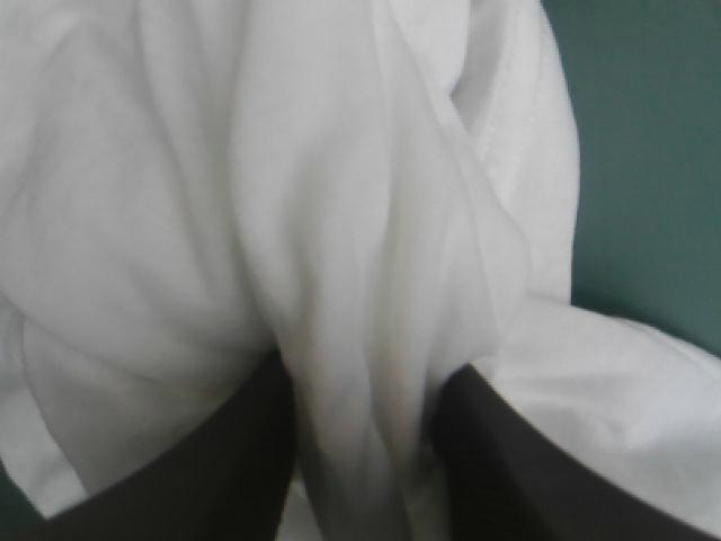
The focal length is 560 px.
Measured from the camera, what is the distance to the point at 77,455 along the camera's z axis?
4.62 inches

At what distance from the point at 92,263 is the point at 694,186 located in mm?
129

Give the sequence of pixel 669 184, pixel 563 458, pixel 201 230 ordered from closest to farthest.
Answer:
pixel 563 458 → pixel 201 230 → pixel 669 184

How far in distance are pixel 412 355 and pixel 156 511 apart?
48 millimetres

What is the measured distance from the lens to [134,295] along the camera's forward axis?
108 millimetres

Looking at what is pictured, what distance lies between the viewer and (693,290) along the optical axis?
0.430 feet

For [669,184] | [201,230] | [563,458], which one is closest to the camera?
[563,458]

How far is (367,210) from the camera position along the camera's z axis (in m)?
0.10

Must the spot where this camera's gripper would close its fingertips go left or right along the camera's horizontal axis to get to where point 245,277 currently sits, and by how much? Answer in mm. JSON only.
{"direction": "left", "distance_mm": 23}

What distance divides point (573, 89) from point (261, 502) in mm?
107

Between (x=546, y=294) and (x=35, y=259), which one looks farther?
(x=546, y=294)

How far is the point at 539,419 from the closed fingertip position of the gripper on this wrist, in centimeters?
4.2

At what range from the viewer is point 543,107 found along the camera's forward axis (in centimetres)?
12.2

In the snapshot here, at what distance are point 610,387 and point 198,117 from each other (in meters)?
0.11

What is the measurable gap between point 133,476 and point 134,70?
2.95 inches

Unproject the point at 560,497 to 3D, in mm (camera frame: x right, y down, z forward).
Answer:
(25, 31, 69)

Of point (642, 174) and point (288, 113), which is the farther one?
point (642, 174)

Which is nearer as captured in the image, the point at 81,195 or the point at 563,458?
the point at 563,458

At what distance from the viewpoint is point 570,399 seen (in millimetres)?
130

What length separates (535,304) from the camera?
0.427ft

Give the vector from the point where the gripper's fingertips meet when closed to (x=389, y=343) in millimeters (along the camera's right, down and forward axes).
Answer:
(4, -15, -24)

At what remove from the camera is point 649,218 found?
12.9 centimetres

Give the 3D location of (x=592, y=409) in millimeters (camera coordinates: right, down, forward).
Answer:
(54, 38, 130)

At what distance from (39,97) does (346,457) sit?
91 millimetres

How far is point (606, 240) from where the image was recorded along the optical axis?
0.13m

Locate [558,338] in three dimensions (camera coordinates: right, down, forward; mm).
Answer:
(46, 22, 129)
